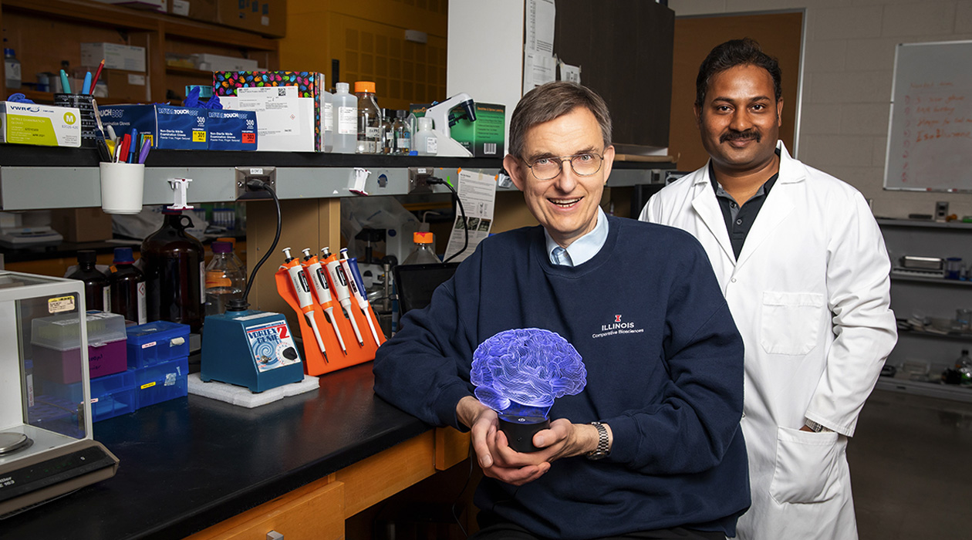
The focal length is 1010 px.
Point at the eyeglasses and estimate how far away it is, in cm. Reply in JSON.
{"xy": [558, 165], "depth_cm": 178.4}
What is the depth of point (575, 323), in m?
1.763
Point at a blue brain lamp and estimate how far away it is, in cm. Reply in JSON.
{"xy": [525, 379], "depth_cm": 154.9}
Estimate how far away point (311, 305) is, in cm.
204.9
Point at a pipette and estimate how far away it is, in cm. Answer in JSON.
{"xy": [302, 295], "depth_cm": 203.9}
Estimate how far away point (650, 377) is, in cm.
174.8
